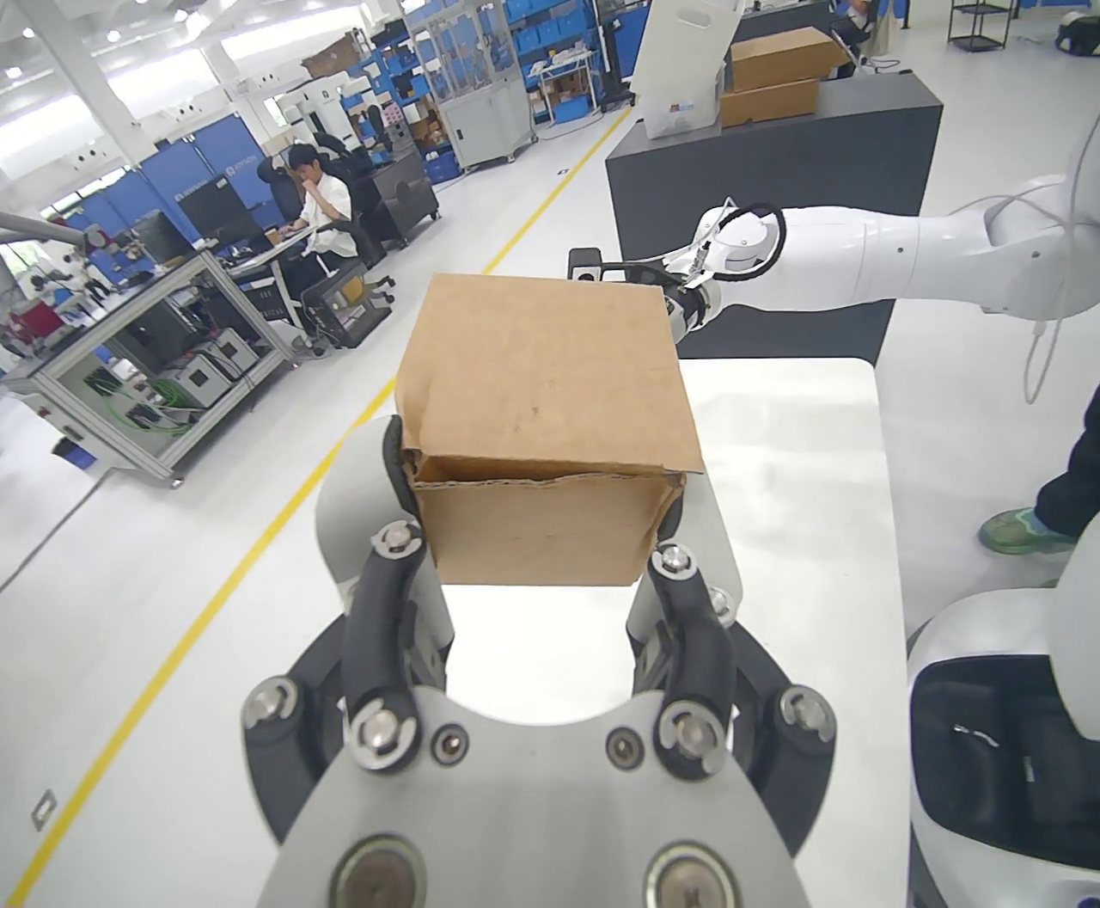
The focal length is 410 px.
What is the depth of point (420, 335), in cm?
11.5
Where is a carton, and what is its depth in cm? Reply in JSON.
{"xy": [551, 403], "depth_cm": 10.3}
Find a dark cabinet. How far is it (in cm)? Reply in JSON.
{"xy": [774, 173], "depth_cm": 94.1}
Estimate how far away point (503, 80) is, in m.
5.21
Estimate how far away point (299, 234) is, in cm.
267.2
